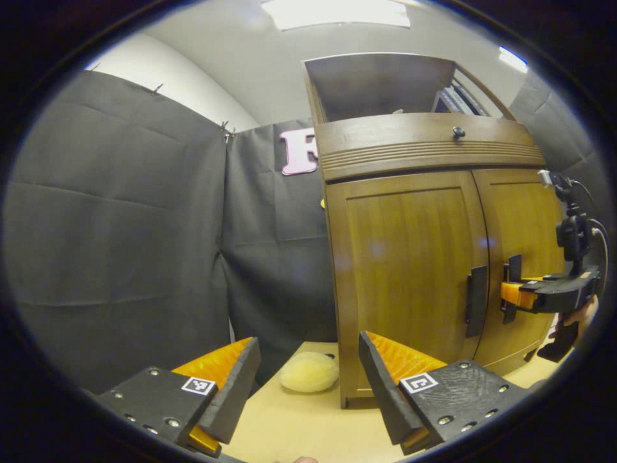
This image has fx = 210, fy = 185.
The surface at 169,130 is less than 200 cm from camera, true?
Yes.
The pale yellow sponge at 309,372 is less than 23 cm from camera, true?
No.
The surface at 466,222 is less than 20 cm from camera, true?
No.
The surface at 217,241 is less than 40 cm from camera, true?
No.
